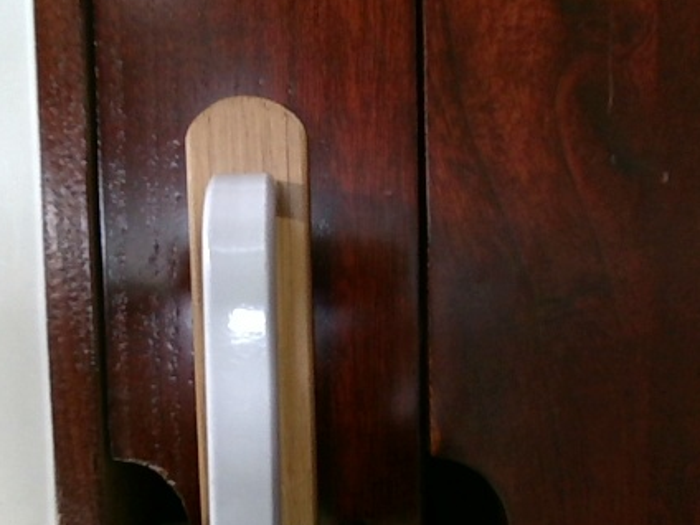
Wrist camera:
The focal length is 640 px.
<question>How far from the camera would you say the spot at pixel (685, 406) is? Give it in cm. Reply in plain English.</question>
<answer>Approximately 16.1 centimetres.</answer>
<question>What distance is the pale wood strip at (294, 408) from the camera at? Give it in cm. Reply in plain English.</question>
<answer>About 15.1 centimetres from the camera.</answer>
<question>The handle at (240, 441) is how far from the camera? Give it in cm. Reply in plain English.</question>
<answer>Somewhere near 12.6 centimetres.</answer>
